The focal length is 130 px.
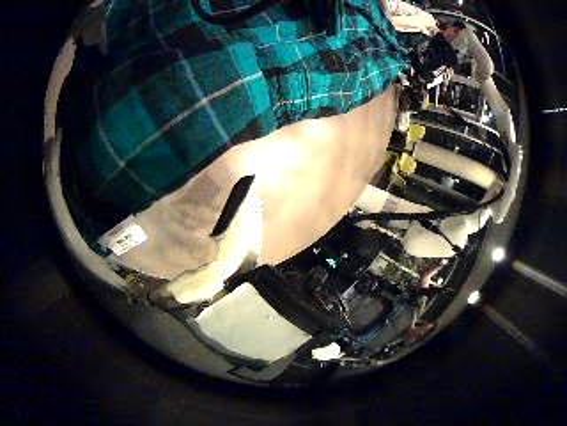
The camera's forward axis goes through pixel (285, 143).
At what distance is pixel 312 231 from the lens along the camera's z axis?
0.238m

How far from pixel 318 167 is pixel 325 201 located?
85 mm

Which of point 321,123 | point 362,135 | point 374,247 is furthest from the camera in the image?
point 374,247

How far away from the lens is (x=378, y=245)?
31.4cm

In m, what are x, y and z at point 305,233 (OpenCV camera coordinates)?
(0.038, 0.170, 0.224)

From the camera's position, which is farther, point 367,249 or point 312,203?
point 367,249

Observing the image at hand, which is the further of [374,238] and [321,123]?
[374,238]

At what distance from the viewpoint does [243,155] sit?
0.394ft

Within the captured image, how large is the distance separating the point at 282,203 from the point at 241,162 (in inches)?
3.26

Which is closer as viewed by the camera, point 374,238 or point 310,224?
point 310,224

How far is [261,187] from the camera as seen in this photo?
141 mm

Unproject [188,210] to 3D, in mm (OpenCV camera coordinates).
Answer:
(-91, 63, 100)

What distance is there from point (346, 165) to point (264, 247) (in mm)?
197

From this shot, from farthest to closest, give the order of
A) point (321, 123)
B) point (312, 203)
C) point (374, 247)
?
1. point (374, 247)
2. point (312, 203)
3. point (321, 123)

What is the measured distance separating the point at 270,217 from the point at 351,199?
240mm

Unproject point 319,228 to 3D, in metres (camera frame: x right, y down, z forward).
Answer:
(0.073, 0.178, 0.250)

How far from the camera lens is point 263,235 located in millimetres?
162

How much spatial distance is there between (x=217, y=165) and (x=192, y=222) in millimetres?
69

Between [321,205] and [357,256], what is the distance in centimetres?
32.2

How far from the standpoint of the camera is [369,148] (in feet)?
0.923

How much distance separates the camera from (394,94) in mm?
328

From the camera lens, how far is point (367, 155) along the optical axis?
0.936ft

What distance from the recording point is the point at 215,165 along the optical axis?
0.107 meters
